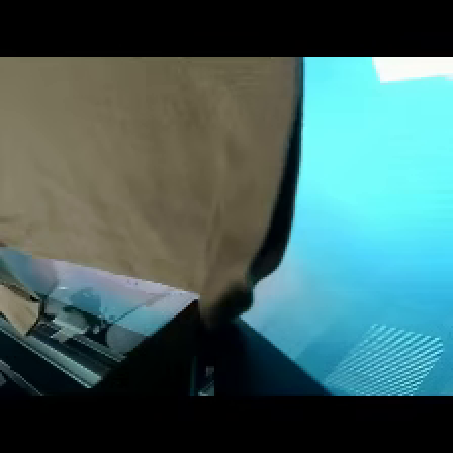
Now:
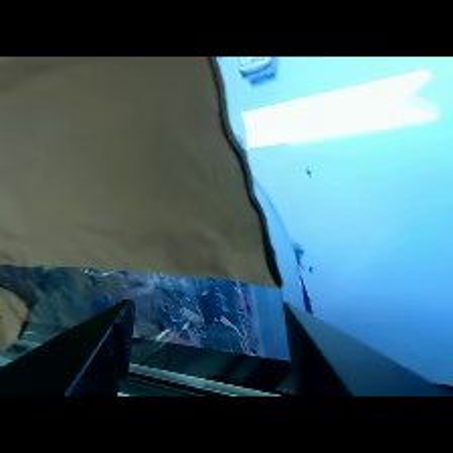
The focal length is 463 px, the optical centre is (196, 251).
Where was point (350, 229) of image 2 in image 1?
out of view
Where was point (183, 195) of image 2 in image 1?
[199, 144]
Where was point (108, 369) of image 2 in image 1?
on the gripper
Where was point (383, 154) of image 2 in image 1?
out of view
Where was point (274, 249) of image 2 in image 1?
moved
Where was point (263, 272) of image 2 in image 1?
moved
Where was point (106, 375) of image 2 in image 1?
on the gripper
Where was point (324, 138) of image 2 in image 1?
out of view
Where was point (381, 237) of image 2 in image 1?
out of view
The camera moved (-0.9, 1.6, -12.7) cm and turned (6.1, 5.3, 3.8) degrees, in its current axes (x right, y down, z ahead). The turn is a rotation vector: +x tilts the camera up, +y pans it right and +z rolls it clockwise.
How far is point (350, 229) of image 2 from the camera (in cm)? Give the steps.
Match in image 1: out of view, so can't triangulate
Estimated depth ≈ 25.6 cm
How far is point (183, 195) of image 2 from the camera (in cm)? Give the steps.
Match in image 1: (199, 144)
Lens distortion: small
Without the rotation = (199, 144) rotated by (-6.1, -5.3, -3.8) degrees = (151, 196)
Disparity in x = 151 - 183 = -32 px
Pixels from centre = 151 - 196 = -45 px
Depth = (focal length · move right - pixels from centre · move ahead) / disparity = (463 · (-0.9) - (-45) · (-12.7)) / (-32) = (-416.7 - 571.5) / (-32) = -988.2 / (-32) = 30.9 cm
